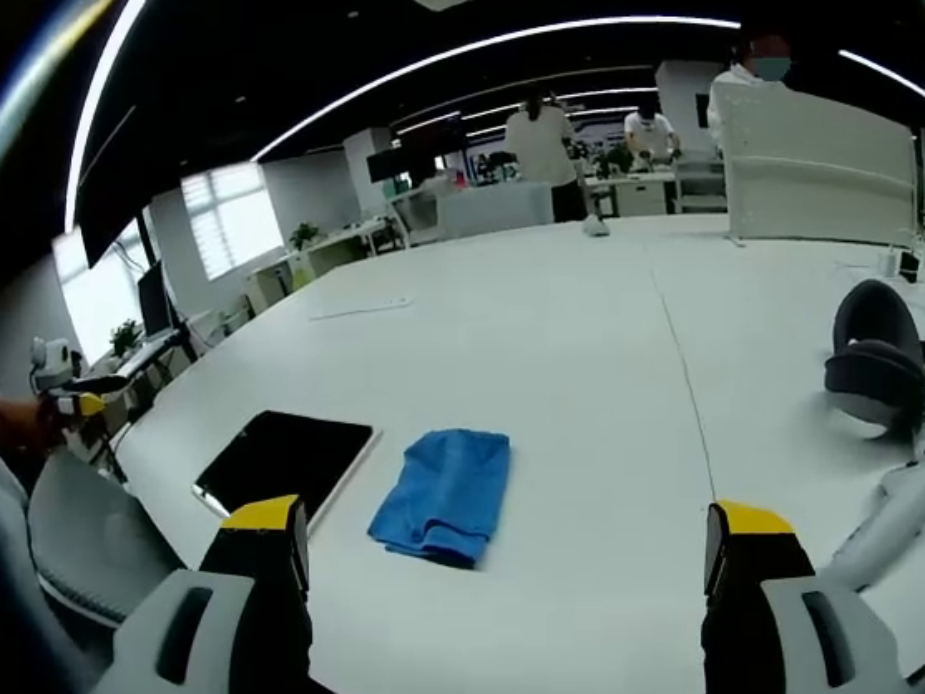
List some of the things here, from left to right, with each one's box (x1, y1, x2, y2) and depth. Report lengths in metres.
- black tablet: [193, 410, 375, 520]; 0.322 m
- green potted plant: [291, 222, 319, 251]; 4.199 m
- white desk: [304, 216, 390, 254]; 3.816 m
- computer monitor: [367, 148, 409, 183]; 3.591 m
- blue cloth: [369, 430, 510, 566]; 0.214 m
- gray office chair: [387, 194, 440, 247]; 2.290 m
- white partition panel: [437, 181, 555, 239]; 1.219 m
- white desk: [586, 171, 676, 217]; 2.463 m
- green potted plant: [604, 143, 634, 174]; 2.720 m

